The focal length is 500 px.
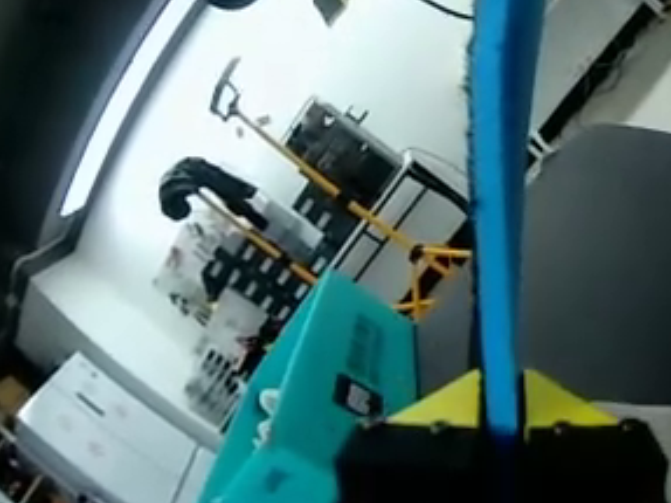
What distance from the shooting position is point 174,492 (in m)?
3.002

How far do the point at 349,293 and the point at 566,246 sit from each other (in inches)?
13.27

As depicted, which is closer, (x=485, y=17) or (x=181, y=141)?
(x=485, y=17)

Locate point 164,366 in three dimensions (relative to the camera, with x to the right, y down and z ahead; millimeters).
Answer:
(-1407, 903, 3705)

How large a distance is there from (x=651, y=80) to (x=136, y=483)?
402.5 cm

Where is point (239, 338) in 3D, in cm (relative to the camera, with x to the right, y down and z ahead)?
(-71.3, 61.5, 348.1)

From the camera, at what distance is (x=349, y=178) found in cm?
281.3

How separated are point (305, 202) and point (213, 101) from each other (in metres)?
0.829

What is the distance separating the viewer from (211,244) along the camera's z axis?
336.2 cm

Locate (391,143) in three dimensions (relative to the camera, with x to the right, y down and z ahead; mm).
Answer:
(351, -688, 3104)

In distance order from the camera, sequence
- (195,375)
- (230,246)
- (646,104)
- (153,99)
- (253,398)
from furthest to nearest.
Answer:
(195,375) → (153,99) → (230,246) → (646,104) → (253,398)

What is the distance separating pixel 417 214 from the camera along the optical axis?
324.3 cm

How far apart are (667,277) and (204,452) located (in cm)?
365.8

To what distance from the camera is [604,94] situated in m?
2.621

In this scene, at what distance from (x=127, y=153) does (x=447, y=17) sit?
255.4 centimetres

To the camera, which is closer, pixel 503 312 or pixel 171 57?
pixel 503 312

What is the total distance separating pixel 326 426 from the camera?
1.419 ft

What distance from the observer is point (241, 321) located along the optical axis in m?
3.414

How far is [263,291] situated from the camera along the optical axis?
3.180m

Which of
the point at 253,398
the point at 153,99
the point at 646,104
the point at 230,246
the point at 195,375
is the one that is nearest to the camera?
the point at 253,398

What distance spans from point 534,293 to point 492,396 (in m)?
0.412

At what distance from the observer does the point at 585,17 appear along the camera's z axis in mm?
2665

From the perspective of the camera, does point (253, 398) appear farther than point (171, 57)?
No
